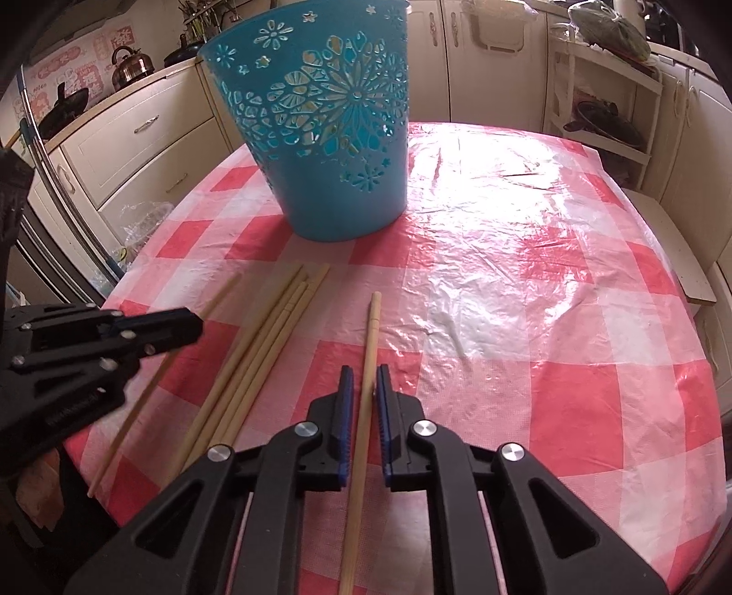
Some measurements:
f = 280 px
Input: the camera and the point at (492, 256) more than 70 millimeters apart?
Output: yes
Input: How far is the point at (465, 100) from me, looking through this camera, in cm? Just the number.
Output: 78.7
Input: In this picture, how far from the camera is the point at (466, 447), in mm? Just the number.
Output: 70
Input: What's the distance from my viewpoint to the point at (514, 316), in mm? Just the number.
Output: 139
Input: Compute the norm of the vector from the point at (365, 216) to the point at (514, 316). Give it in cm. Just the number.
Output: 11.4
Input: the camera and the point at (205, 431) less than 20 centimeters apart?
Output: yes
